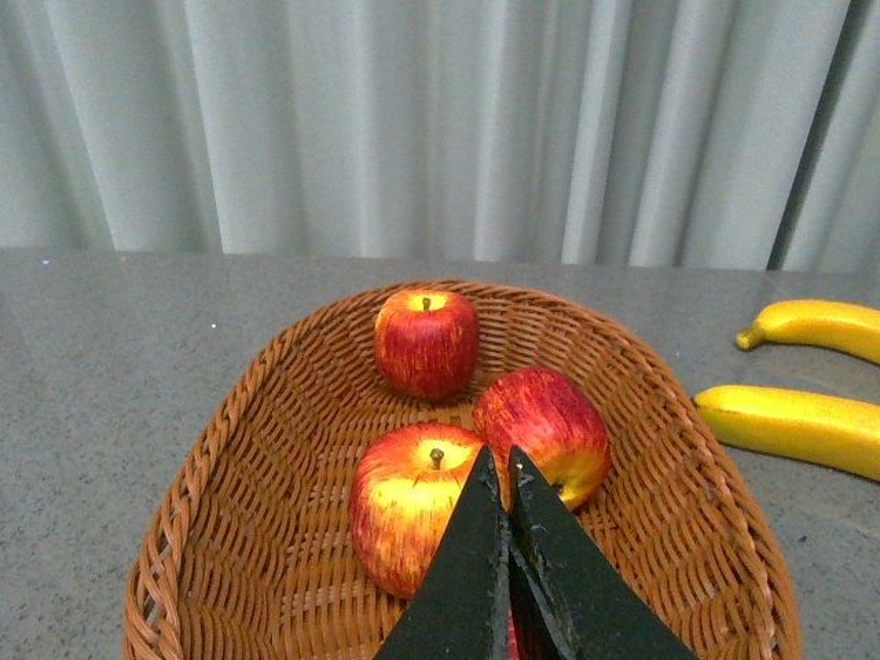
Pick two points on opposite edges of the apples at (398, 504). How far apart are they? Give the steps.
True span ≈ 6.9 cm
Edge pixels: (368, 572), (434, 424)
Apparent span = sqrt((434 - 368)^2 + (572 - 424)^2) = 162 px
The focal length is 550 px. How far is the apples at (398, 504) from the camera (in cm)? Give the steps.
Depth = focal length * true span / apparent span = 550 * 6.9 / 162 = 23.4 cm
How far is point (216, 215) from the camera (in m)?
0.660
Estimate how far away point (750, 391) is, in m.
0.352
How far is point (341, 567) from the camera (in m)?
0.256
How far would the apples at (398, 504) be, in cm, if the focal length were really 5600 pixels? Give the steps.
Depth = focal length * true span / apparent span = 5600 * 6.9 / 162 = 238.5 cm
